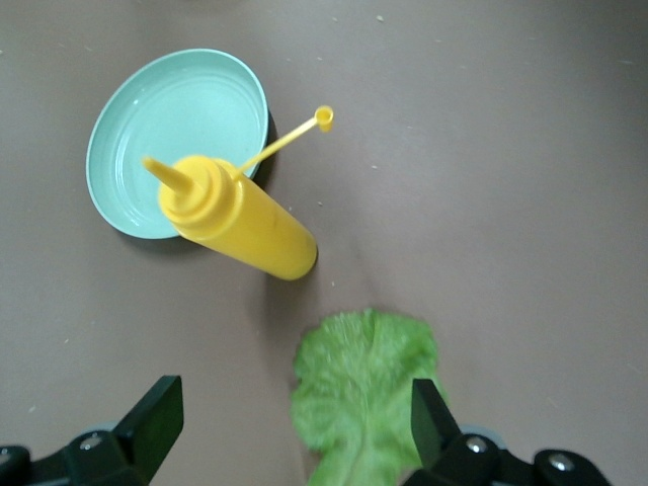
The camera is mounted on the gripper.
> Figure out whether the round mint-green plate at pixel 192,101 lies left or right of the hand.
Left
> tcp to the round mint-green plate at pixel 192,101 along the approach axis, how far
(Unit: mm)
About 259 mm
> teleop check: sideways distance from claw to the yellow squeeze bottle at pixel 215,207? (Unit: mm)
Left by 42 mm
> How much approach distance remains between the fingertips and the lettuce at pixel 358,363? (Unit: mm)
About 105 mm
> From the tips of the fingers, how far forward along the approach axis is the yellow squeeze bottle at pixel 215,207? (Unit: mm)
About 33 mm
> Is the target, the lettuce at pixel 358,363, left or right of where the fingers are?
Right
> On the wrist camera, does the arm need to shift up or down to be pointed dead at the round mint-green plate at pixel 192,101?
Up
